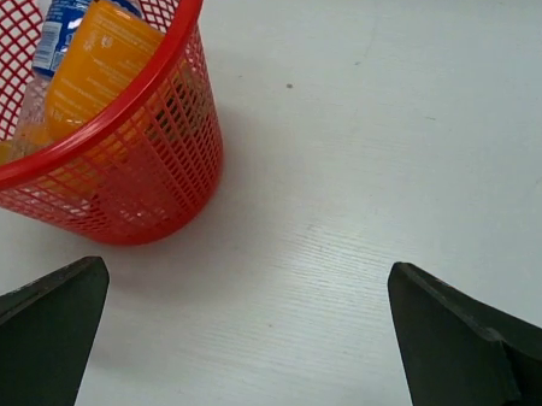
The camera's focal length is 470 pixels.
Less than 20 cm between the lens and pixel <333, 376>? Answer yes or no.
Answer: No.
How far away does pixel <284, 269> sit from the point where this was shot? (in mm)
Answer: Roughly 421 mm.
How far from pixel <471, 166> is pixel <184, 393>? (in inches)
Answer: Roughly 12.8 in.
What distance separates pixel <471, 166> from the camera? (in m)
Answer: Roughly 0.433 m.
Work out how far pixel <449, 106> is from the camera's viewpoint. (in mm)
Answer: Roughly 462 mm.
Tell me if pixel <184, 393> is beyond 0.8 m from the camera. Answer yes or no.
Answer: No.
